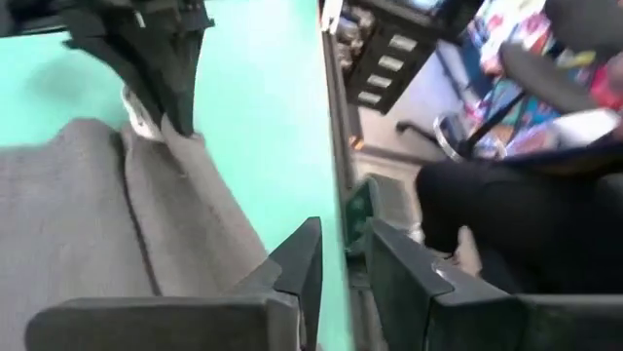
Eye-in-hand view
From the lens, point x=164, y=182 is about 217 mm away.
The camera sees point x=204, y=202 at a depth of 220 mm.
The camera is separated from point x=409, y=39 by 594 mm.
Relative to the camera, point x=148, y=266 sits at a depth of 186 mm.
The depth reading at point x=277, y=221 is 234 mm.
